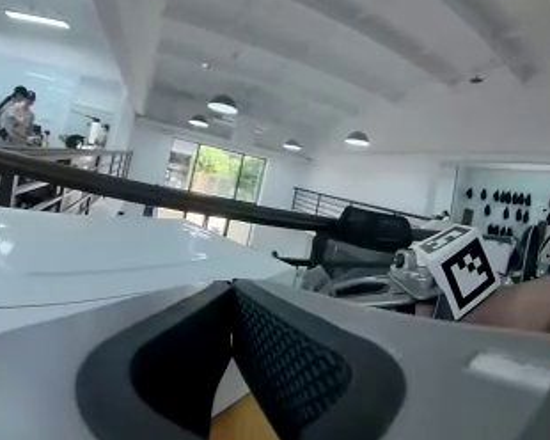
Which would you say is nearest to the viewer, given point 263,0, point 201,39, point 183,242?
point 183,242

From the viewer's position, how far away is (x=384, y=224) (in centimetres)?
130.0

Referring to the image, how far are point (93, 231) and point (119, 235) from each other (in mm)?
44

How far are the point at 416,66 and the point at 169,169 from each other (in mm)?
5122

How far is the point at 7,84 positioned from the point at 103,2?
4.136 metres

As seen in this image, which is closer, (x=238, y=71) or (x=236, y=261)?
(x=236, y=261)

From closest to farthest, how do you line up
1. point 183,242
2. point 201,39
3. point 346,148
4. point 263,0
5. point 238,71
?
point 183,242
point 263,0
point 201,39
point 238,71
point 346,148

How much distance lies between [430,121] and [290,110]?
2.917m

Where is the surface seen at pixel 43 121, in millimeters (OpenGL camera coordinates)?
(-4305, 1608, -3664)

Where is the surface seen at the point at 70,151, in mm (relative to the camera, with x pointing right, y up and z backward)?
(-1744, 501, -1847)

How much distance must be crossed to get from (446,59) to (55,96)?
7167mm

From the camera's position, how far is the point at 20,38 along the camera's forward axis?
282.8 centimetres

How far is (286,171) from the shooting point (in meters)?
5.699

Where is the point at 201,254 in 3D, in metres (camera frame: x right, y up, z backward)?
(-0.117, -0.059, -0.434)

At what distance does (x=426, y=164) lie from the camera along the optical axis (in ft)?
16.475

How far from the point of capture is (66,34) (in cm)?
321.5

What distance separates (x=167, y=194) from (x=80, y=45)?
491.7cm

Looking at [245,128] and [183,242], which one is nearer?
[183,242]

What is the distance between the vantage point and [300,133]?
574.2 cm

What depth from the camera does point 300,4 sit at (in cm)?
280.5

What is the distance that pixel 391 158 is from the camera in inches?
209.62

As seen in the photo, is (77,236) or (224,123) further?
(224,123)

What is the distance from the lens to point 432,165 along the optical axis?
497.6 centimetres
